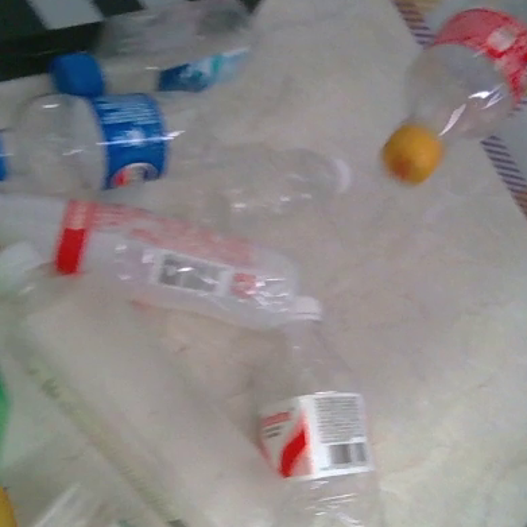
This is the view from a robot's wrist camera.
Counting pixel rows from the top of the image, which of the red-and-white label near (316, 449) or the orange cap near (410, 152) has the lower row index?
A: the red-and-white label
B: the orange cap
B
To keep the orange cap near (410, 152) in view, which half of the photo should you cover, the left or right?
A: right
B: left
B
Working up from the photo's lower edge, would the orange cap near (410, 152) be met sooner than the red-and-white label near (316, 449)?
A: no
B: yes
A
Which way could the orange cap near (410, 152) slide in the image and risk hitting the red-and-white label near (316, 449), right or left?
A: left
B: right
A
